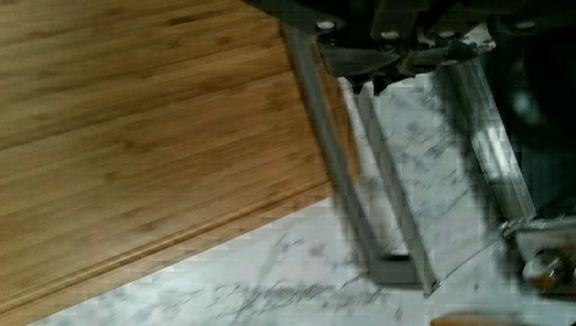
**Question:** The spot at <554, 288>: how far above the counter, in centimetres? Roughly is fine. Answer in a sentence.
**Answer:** Relative to the counter, the height of the spot at <554, 288> is 8 centimetres.

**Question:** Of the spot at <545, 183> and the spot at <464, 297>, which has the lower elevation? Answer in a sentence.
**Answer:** Of the spot at <545, 183> and the spot at <464, 297>, the spot at <464, 297> is lower.

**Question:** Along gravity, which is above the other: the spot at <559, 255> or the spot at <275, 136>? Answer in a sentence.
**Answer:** The one that's higher is the spot at <559, 255>.

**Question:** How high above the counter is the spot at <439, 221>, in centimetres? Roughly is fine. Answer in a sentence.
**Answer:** Measured up from the counter, the spot at <439, 221> is at 0 centimetres.

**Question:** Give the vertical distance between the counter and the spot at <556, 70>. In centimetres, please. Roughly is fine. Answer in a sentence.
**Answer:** Measured up from the counter, the spot at <556, 70> is at 9 centimetres.

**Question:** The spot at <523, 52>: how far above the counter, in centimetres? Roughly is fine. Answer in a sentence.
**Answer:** Measured up from the counter, the spot at <523, 52> is at 9 centimetres.

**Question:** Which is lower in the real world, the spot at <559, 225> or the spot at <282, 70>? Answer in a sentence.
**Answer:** Of the spot at <559, 225> and the spot at <282, 70>, the spot at <282, 70> is lower.

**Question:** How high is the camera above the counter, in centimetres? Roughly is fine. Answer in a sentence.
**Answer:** The camera is 40 centimetres above the counter.

